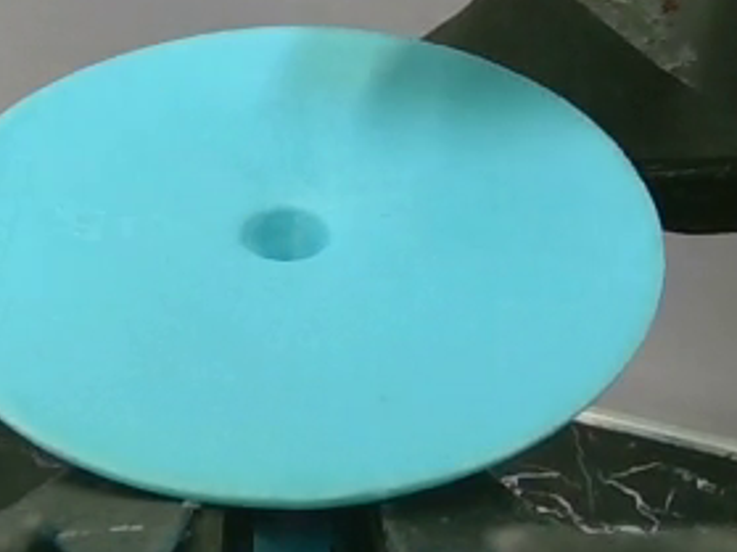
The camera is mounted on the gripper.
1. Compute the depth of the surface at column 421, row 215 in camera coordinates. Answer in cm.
10.4 centimetres.
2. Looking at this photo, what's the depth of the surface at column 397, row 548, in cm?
7.4 centimetres.
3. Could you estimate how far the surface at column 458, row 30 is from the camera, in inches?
6.5 inches.
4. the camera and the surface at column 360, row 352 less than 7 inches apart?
Yes.
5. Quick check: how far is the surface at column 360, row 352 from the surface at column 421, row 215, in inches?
0.8 inches.
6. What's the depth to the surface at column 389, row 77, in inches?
4.9 inches.
